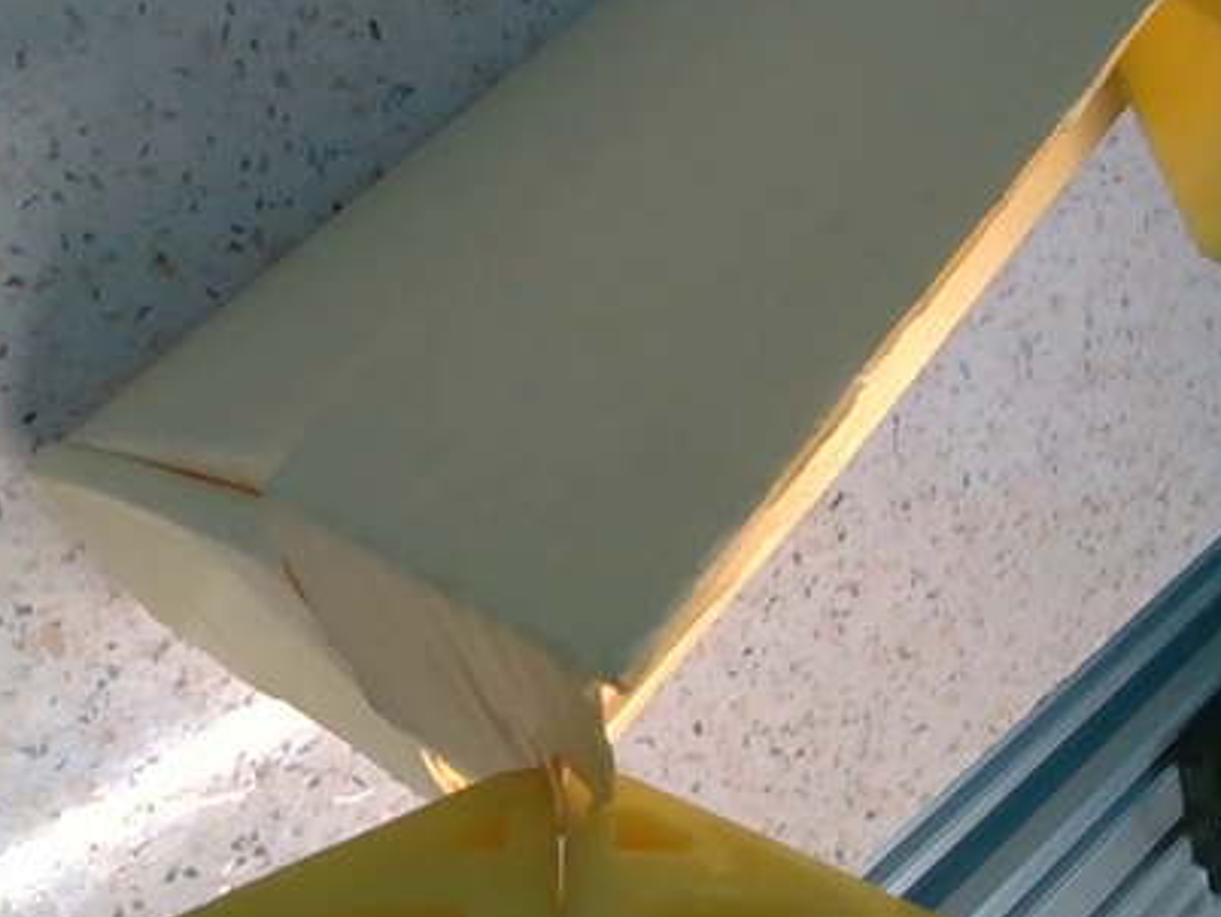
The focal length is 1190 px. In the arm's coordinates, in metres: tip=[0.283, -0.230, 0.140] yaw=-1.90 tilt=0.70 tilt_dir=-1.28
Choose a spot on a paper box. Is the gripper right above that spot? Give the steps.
Paper box: at (700, 253)
Spot straight below the gripper: (393, 722)
Error right in the picture ≈ 0.022 m
Error up in the picture ≈ 0.046 m
Picture right, in the arm's axes = (cos(yaw), sin(yaw)) = (cos(-1.90), sin(-1.90)) = (-0.323, -0.946)
Picture up, in the arm's axes = (-sin(yaw), cos(yaw)) = (0.946, -0.323)
Move = error right × picture right + error up × picture up = 0.022 × (-0.323, -0.946) + 0.046 × (0.946, -0.323) = (0.036, -0.036) m
Target = tip + move = (0.283, -0.230) + (0.036, -0.036) = (0.319, -0.266) m
Length of the move = √(0.036² + (-0.036)²) = 0.051 m
Lined up (within 0.02 m)? 0.051 ≥ 0.02, so no
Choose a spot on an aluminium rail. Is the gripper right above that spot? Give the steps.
Aluminium rail: at (1155, 800)
Spot straight below the gripper: (393, 722)
Error right in the picture ≈ 0.322 m
Error up in the picture ≈ -0.123 m
Picture right, in the arm's axes = (cos(yaw), sin(yaw)) = (cos(-1.90), sin(-1.90)) = (-0.323, -0.946)
Picture up, in the arm's axes = (-sin(yaw), cos(yaw)) = (0.946, -0.323)
Move = error right × picture right + error up × picture up = 0.322 × (-0.323, -0.946) + (-0.123) × (0.946, -0.323) = (-0.220, -0.265) m
Target = tip + move = (0.283, -0.230) + (-0.220, -0.265) = (0.063, -0.495) m
Length of the move = √((-0.220)² + (-0.265)²) = 0.344 m
Lined up (within 0.02 m)? 0.344 ≥ 0.02, so no
